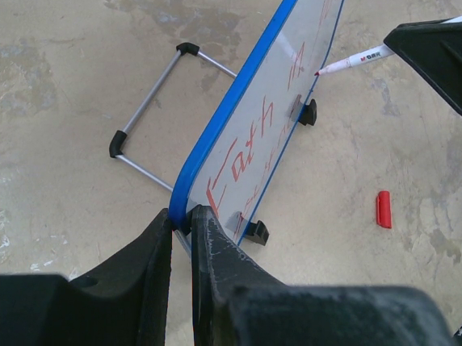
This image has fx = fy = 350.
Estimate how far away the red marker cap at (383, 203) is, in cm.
39.7
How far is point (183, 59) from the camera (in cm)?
37.9
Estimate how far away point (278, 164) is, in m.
0.373
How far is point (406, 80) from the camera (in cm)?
46.8
